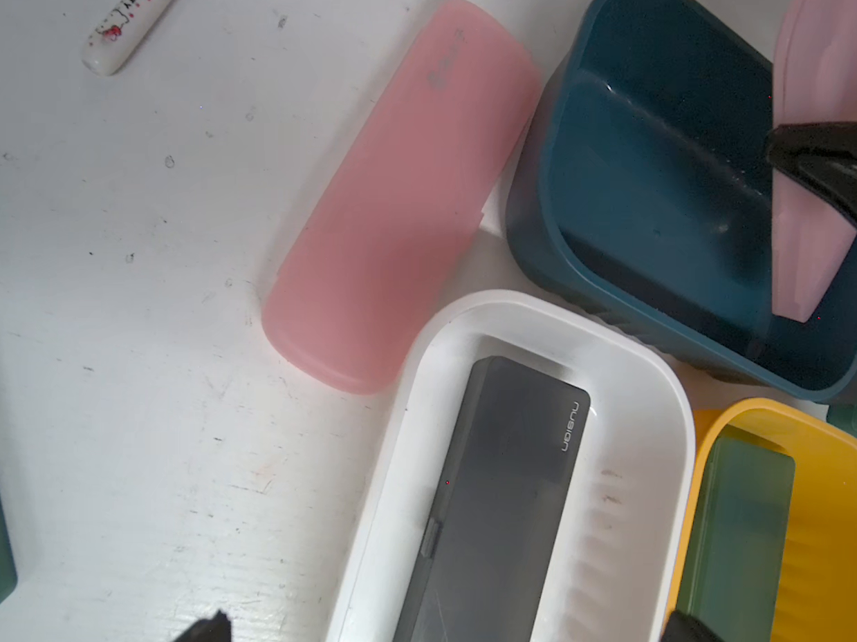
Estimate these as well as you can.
**Question:** 4cm: is the pink case @ (397, 214) wider than that? Write 1 for yes and 0 for no.
**Answer:** 1

**Question:** Find the distance between the black case @ (489, 536) and the camera.
**Answer:** I'd estimate 24.8cm.

**Question:** What is the longest dimension of the pink case @ (397, 214)?
**Answer:** Best guess, 21.5cm.

